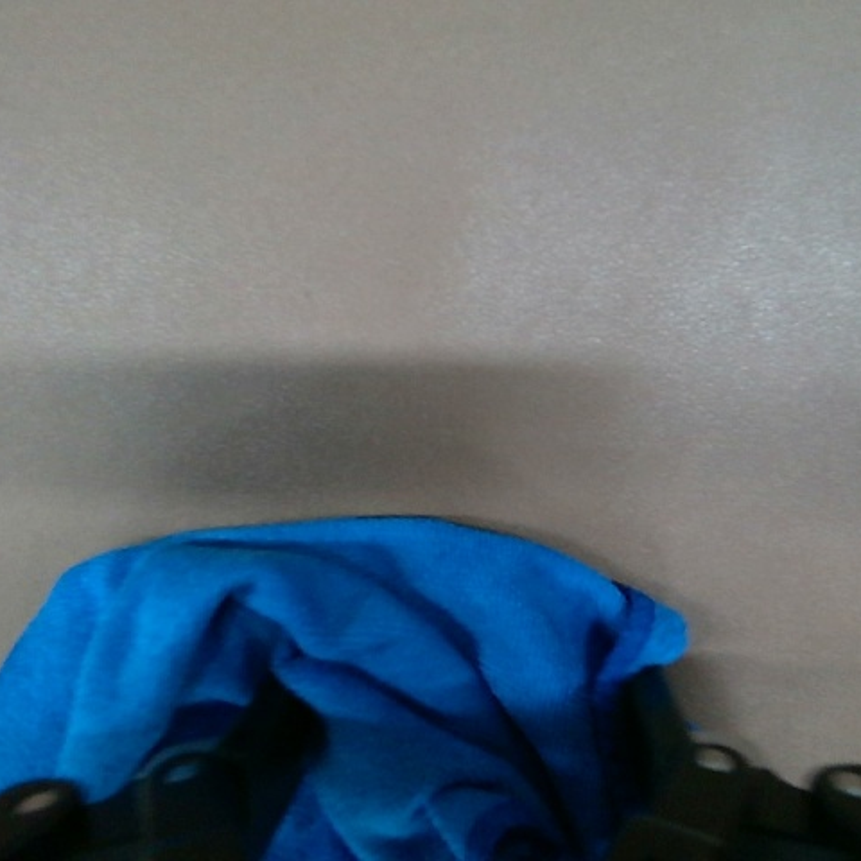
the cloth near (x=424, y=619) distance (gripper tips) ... 37 mm
